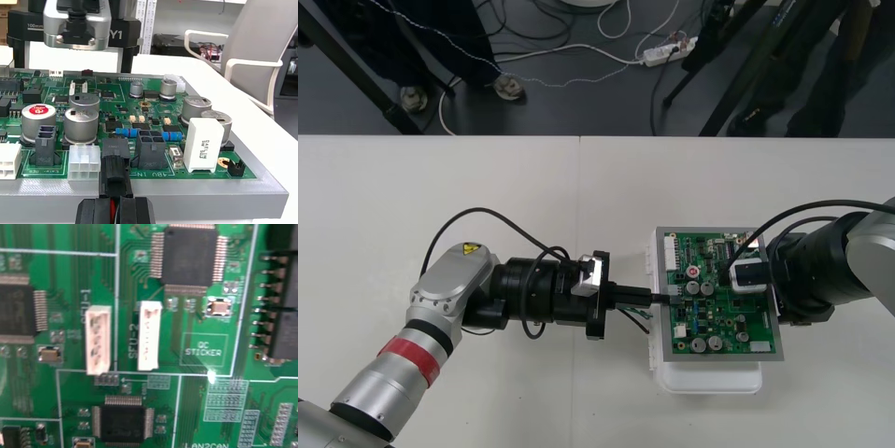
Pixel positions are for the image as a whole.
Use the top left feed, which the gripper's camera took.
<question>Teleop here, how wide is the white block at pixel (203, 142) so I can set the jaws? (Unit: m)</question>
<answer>I'd estimate 0.02m.</answer>
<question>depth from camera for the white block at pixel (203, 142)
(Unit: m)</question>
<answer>0.15m, roughly.</answer>
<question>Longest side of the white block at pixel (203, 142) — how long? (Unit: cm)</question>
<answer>Somewhere around 3cm.</answer>
